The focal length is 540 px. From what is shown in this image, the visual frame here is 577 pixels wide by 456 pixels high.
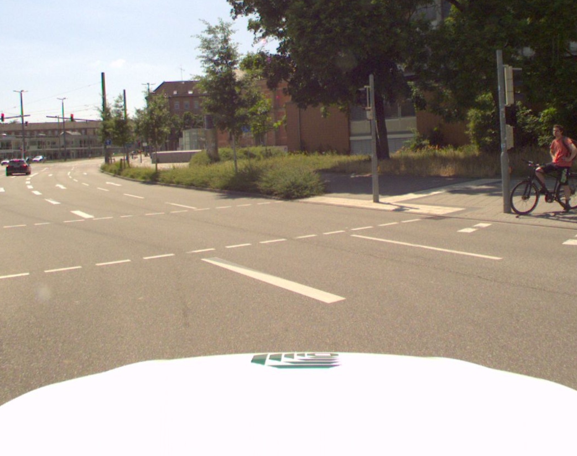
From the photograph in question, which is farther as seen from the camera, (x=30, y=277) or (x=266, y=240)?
(x=266, y=240)

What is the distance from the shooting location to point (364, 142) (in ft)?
132

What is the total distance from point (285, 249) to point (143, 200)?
11.7 m

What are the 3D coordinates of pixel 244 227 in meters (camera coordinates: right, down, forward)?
(-0.95, -0.04, 11.24)

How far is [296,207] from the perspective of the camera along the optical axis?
15.0 m

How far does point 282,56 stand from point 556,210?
18.9 meters

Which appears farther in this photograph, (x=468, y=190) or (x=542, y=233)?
(x=468, y=190)

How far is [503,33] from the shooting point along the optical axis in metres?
18.4

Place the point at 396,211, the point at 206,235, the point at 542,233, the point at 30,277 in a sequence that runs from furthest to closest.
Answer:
the point at 396,211 → the point at 206,235 → the point at 542,233 → the point at 30,277

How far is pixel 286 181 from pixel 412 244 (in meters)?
9.24

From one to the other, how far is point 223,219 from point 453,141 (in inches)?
1049

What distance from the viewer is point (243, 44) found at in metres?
22.0

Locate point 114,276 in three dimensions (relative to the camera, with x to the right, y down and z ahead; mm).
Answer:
(-2266, 586, 7072)

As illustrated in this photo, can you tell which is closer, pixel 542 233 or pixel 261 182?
pixel 542 233

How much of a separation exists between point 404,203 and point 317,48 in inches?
335

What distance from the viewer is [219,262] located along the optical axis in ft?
25.5

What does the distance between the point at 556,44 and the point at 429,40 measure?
460 cm

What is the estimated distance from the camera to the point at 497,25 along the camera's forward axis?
19469 millimetres

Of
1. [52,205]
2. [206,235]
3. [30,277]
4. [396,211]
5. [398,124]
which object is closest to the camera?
[30,277]

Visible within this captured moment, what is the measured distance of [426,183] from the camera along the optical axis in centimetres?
1855

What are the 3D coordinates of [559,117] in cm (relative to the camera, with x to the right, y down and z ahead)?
(1291, -524, 2525)

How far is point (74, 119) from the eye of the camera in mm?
58376

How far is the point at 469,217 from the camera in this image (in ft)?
37.5
